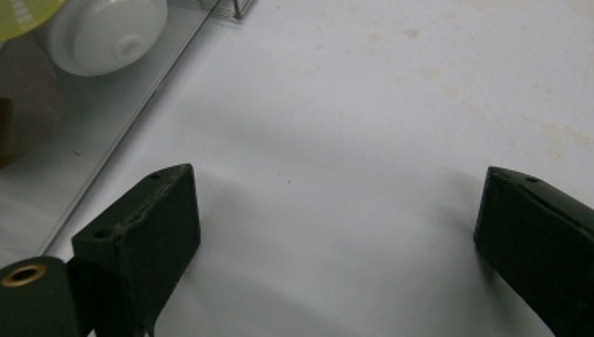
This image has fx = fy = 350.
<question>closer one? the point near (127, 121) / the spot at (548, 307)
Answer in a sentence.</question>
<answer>The closer one is the spot at (548, 307).</answer>
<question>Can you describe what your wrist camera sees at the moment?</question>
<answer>Two dark gripper fingers reach in from the left and right over a mostly bare, white surface with some faint yellowish stains. At the upper left, a rounded white item and part of something yellow-green sit on a greyish area with a straight edge. A bit of metal wire shows at the top.</answer>
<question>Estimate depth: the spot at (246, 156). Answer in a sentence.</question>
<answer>It's 115 mm away.</answer>
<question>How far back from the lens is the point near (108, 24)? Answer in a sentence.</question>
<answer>It's roughly 101 mm from the lens.</answer>
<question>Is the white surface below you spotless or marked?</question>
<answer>Marked with faint stains</answer>
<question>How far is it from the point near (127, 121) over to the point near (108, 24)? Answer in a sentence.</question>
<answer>I'd say 33 mm.</answer>
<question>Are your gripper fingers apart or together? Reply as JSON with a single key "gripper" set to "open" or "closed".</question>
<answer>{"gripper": "open"}</answer>
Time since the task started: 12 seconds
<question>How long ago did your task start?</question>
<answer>12 seconds ago</answer>
